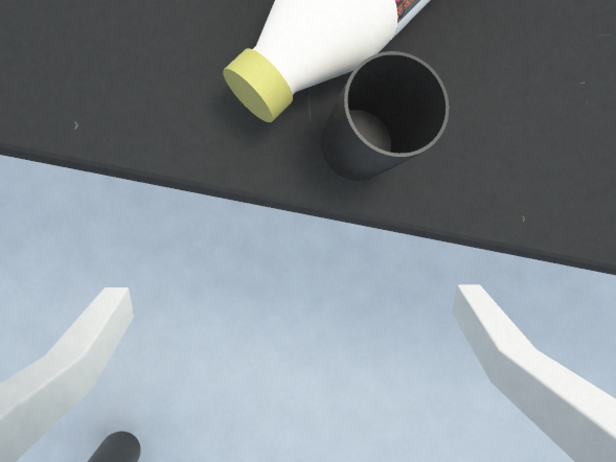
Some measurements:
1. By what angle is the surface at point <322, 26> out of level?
approx. 27°
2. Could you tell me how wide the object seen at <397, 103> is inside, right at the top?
approx. 1.5 in
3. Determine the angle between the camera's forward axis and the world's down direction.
approx. 9°
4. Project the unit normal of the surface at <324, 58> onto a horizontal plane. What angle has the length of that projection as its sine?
approx. 53°
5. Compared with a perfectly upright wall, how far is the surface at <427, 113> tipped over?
approx. 1°
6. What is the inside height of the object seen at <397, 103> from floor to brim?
approx. 2.2 in
